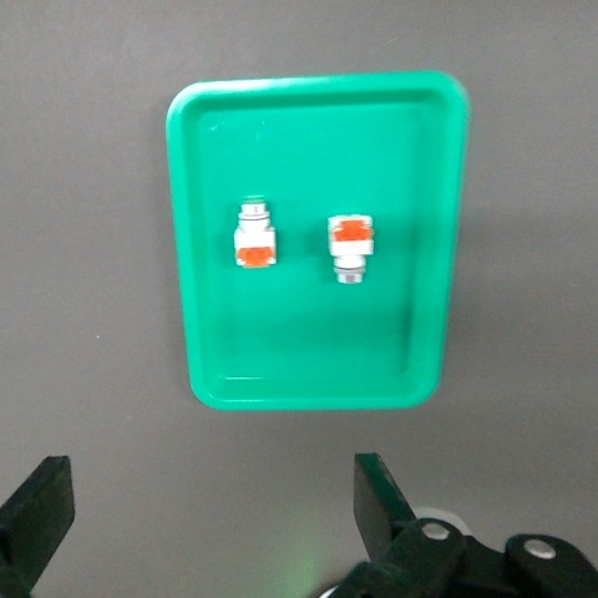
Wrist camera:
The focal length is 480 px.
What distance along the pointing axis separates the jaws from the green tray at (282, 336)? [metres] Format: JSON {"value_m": 0.367}
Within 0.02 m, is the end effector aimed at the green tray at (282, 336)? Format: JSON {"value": false}
